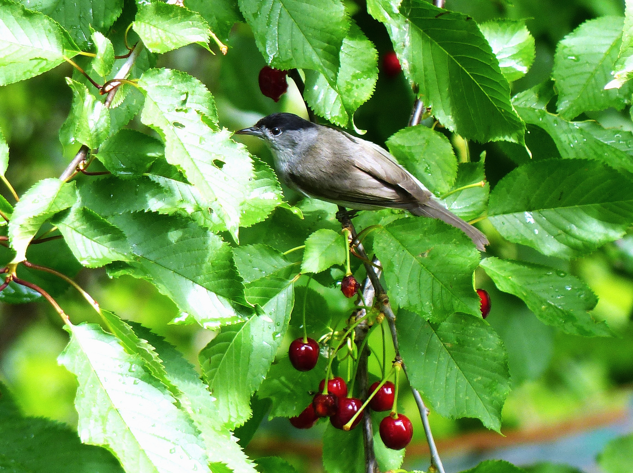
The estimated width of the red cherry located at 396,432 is 0.016 meters.
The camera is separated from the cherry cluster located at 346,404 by 0.383 meters.
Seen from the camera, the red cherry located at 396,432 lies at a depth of 0.388 meters.
